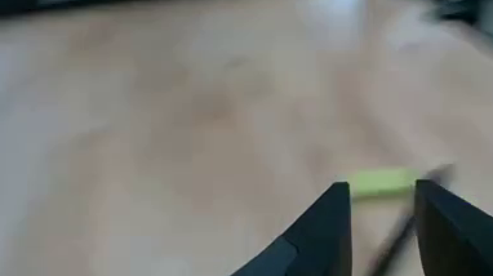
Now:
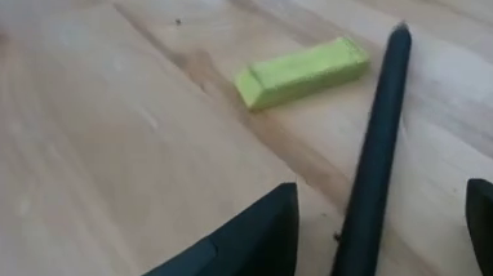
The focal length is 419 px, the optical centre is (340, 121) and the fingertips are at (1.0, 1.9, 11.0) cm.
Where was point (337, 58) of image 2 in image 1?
[392, 183]
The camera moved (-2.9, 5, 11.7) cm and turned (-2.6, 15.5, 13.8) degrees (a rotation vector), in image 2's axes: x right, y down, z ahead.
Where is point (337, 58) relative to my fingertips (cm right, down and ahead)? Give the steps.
In image 1: (392, 183)
Lens distortion: small
Without the rotation = (392, 183) rotated by (2.6, -15.5, -13.8) degrees = (290, 163)
Parallax in y = 163 − 58 = 105 px
Pixels from centre = 163 − 121 = 42 px
Depth = (focal length × move down − pixels from centre × move ahead) ÷ parallax = (419 × 5 − 42 × 11.7) ÷ 105 = (2095 − 491.4) ÷ 105 = 1603.6 ÷ 105 = 15.3 cm
Right of the camera = (x − centre x) × depth ÷ focal length = (337 − 340) × 15.3 ÷ 419 = -0.1 cm
Down from the camera = (y − centre y) × depth ÷ focal length = (58 − 121) × 15.3 ÷ 419 = -2.3 cm
Offset = (right, down, depth) − fingertips = (-0.1, -2.3, 15.3) − (1.0, 1.9, 11.0) = (-1.1, -4.2, 4.3) cm
Between the fingers? no
